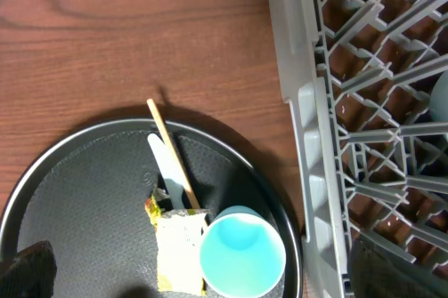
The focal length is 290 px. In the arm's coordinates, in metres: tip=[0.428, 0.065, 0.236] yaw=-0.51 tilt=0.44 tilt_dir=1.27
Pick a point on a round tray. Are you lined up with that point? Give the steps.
Round tray: pixel (80, 195)
Where the gripper would land: (221, 189)
Error right in the image ≈ -0.171 m
Error up in the image ≈ -0.011 m
Image right, in the arm's axes = (cos(yaw), sin(yaw)) = (cos(-0.51), sin(-0.51)) = (0.873, -0.488)
Image up, in the arm's axes = (-sin(yaw), cos(yaw)) = (0.488, 0.873)
Move = error right × image right + error up × image up = -0.171 × (0.873, -0.488) + (-0.011) × (0.488, 0.873) = (-0.155, 0.074) m
New position = tip + move = (0.428, 0.065) + (-0.155, 0.074) = (0.273, 0.139) m
Distance to move = √((-0.155)² + 0.074²) = 0.172 m
Lined up (within 0.02 m)? 0.172 ≥ 0.02, so no
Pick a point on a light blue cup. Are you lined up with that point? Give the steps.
Light blue cup: pixel (242, 249)
Where the gripper would land: (221, 189)
Error right in the image ≈ 0.024 m
Error up in the image ≈ -0.065 m
Image right, in the arm's axes = (cos(yaw), sin(yaw)) = (cos(-0.51), sin(-0.51)) = (0.873, -0.488)
Image up, in the arm's axes = (-sin(yaw), cos(yaw)) = (0.488, 0.873)
Move = error right × image right + error up × image up = 0.024 × (0.873, -0.488) + (-0.065) × (0.488, 0.873) = (-0.011, -0.068) m
New position = tip + move = (0.428, 0.065) + (-0.011, -0.068) = (0.417, -0.003) m
Distance to move = √((-0.011)² + (-0.068)²) = 0.069 m
Lined up (within 0.02 m)? 0.069 ≥ 0.02, so no
